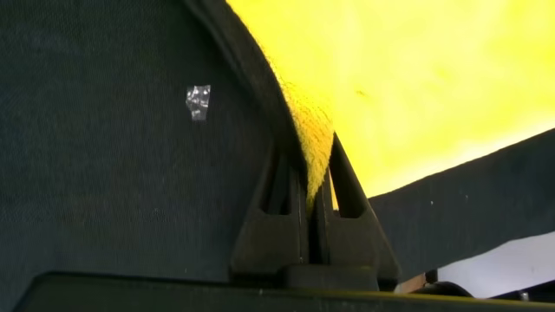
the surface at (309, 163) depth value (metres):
0.10
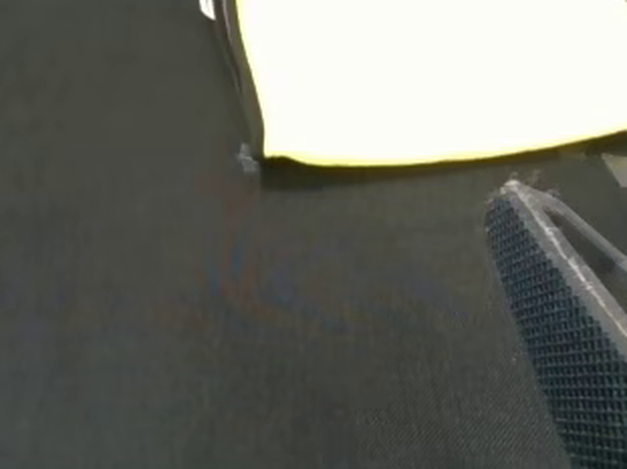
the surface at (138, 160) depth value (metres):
0.43
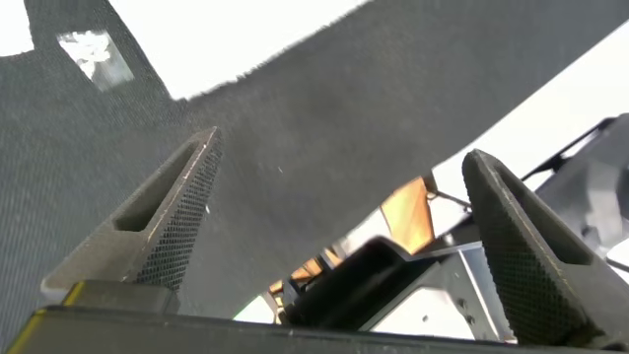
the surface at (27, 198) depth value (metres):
0.15
